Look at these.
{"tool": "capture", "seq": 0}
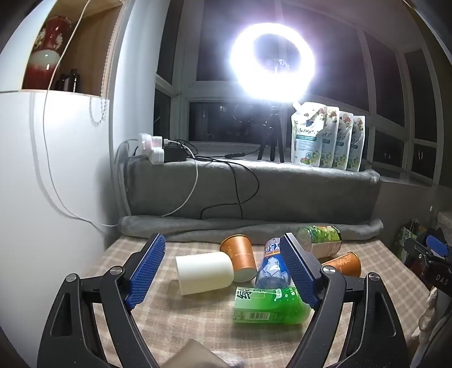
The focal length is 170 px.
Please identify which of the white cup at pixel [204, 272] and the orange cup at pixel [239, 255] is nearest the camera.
the white cup
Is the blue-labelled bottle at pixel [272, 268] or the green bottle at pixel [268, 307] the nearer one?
the green bottle
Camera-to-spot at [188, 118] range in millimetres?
~1146 millimetres
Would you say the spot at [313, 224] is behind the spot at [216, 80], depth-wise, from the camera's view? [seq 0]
nope
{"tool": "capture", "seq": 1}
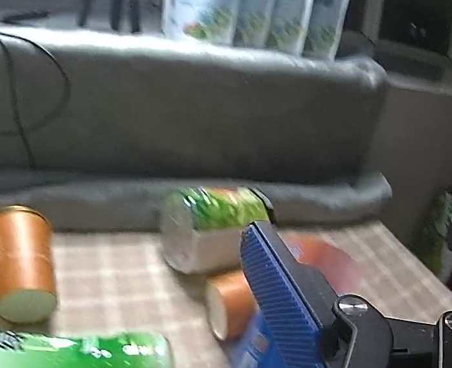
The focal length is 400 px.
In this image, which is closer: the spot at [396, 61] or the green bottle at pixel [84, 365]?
the green bottle at pixel [84, 365]
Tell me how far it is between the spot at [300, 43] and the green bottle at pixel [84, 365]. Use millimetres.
~550 millimetres
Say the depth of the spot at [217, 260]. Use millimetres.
~388 millimetres
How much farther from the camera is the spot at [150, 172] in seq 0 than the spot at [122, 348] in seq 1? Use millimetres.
208 millimetres
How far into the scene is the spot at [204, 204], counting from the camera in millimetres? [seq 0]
~462 millimetres
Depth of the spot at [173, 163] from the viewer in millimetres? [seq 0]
~442 millimetres
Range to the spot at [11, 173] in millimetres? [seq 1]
~391 millimetres
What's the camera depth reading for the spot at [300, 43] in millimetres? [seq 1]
~606 millimetres
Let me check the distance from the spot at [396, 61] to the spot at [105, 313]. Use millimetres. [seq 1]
~1635 millimetres
